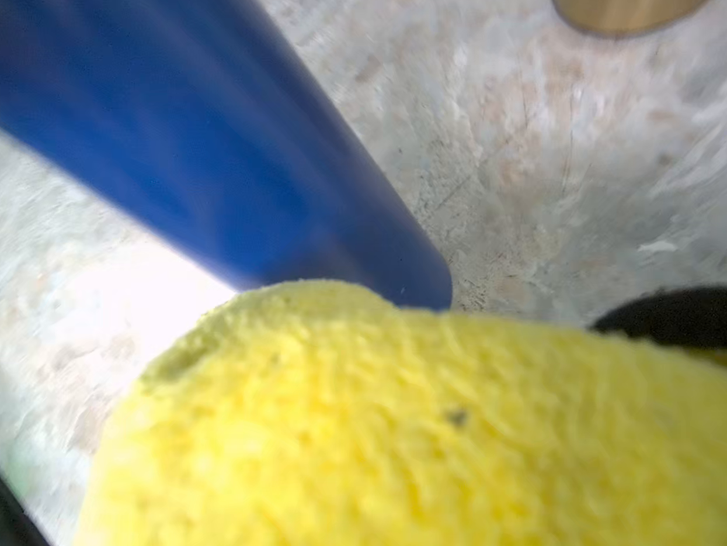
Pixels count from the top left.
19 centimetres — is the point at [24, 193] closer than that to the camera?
no
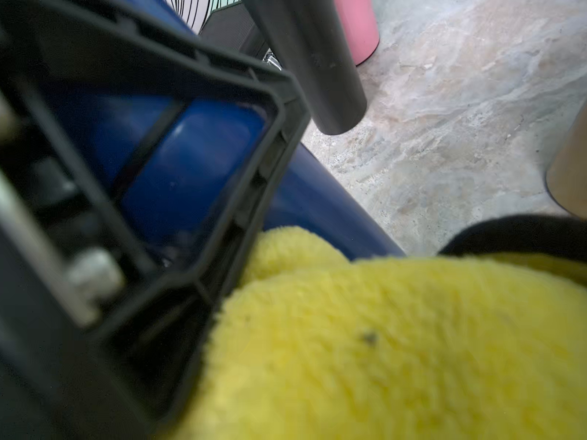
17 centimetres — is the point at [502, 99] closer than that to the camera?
no
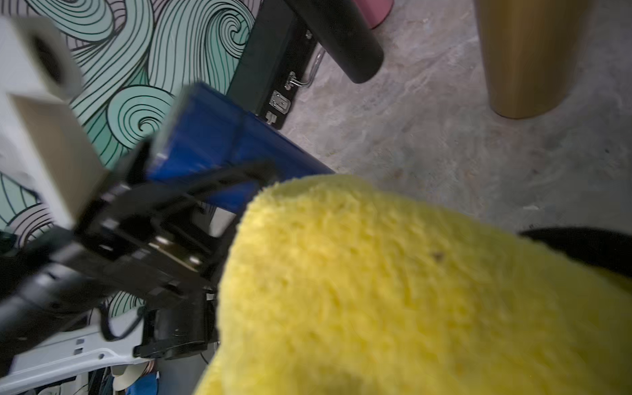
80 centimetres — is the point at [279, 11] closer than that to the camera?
yes
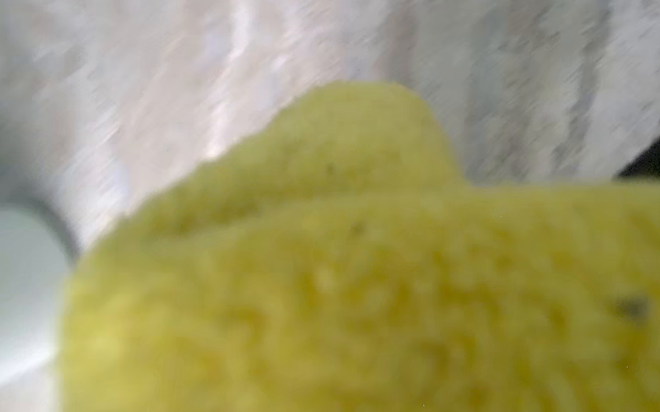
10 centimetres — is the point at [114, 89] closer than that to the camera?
no
